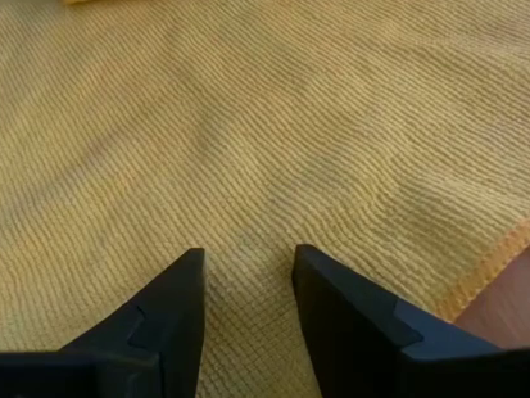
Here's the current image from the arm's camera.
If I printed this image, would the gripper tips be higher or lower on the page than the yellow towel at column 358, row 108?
lower
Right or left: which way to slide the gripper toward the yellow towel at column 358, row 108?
right
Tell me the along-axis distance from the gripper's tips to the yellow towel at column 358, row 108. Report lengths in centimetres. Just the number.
3.4
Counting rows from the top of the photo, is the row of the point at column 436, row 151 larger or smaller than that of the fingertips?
smaller
